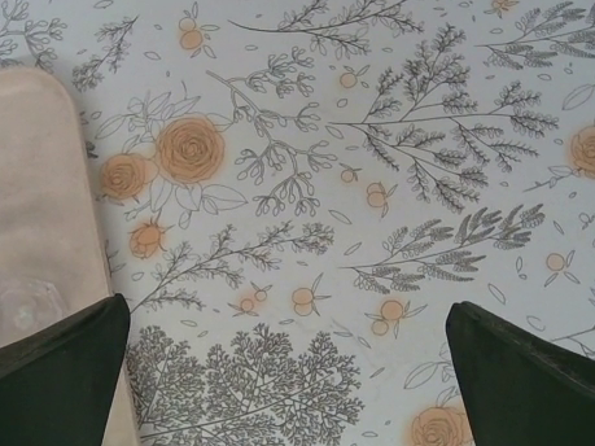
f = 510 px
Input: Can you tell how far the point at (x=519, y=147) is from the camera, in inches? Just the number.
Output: 11.0
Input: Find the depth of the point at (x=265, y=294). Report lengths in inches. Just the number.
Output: 10.8
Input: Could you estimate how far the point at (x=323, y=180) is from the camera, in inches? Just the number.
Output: 11.1
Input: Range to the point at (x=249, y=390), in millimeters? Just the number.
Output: 267
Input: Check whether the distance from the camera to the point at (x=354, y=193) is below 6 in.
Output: no
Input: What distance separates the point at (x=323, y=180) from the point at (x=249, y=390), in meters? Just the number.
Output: 0.120
